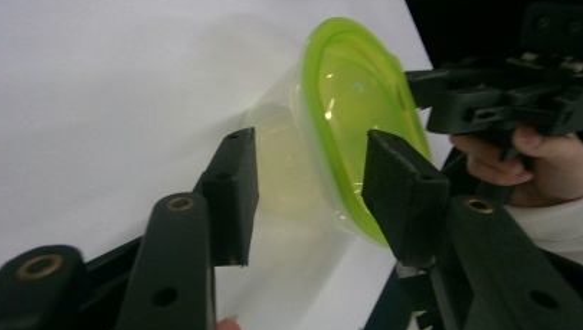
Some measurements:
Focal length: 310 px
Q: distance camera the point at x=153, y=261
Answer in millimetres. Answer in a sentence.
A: Its depth is about 56 mm.
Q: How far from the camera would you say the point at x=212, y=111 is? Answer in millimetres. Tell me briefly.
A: Around 152 mm.
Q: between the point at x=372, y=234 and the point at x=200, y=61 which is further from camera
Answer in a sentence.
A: The point at x=200, y=61 lies farther out.
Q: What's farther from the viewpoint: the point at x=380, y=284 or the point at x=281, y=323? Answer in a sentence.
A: The point at x=380, y=284 is further away.
